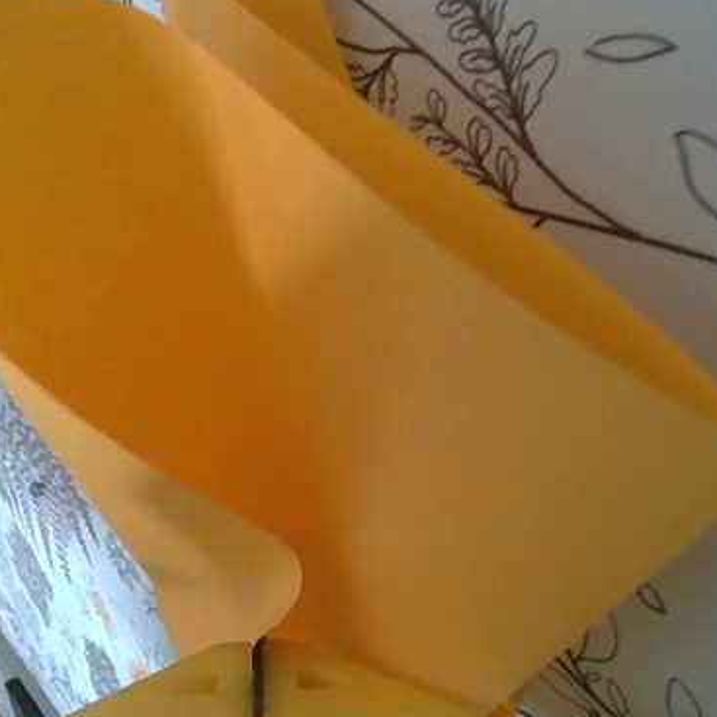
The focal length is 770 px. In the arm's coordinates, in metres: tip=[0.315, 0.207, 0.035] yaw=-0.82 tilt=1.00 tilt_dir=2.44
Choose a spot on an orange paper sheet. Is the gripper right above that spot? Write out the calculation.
Orange paper sheet: pixel (374, 432)
Where the gripper would land: (404, 595)
Gap right in the picture ≈ 0.006 m, after correcting for the viewing angle (in raw pixels, the point is left of the landing spot)
Gap up in the picture ≈ 0.036 m
Picture right, in the arm's axes = (cos(yaw), sin(yaw)) = (cos(-0.82), sin(-0.82)) = (0.682, -0.731)
Picture up, in the arm's axes = (-sin(yaw), cos(yaw)) = (0.731, 0.682)
Move = gap right × picture right + gap up × picture up = 0.006 × (0.682, -0.731) + 0.036 × (0.731, 0.682) = (0.030, 0.020) m
Target = tip + move = (0.315, 0.207) + (0.030, 0.020) = (0.345, 0.227) m
Distance to move = √(0.030² + 0.020²) = 0.036 m
Lined up (within 0.02 m)? 0.036 ≥ 0.02, so no
